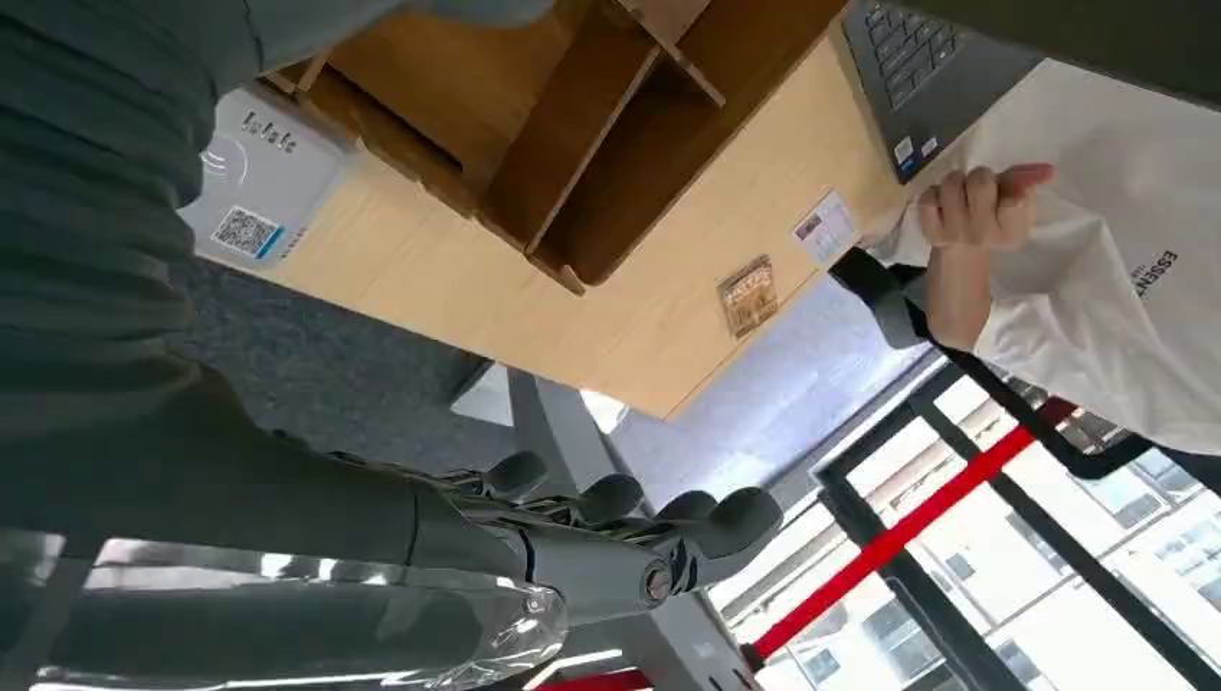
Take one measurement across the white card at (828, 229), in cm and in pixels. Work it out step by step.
Real size ≈ 5.1 cm
Endpoints: (808, 251), (847, 211)
Size in the image = sqrt((847 - 808)^2 + (251 - 211)^2) = 56 px
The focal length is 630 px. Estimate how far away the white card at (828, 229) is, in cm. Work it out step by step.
Depth = focal length * real size / size in the image = 630 * 5.1 / 56 = 57.4 cm
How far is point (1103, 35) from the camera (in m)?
0.246
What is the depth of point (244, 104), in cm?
26.0
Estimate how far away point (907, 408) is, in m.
3.370
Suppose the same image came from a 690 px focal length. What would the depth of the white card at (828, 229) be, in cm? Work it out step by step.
Depth = focal length * real size / size in the image = 690 * 5.1 / 56 = 62.8 cm
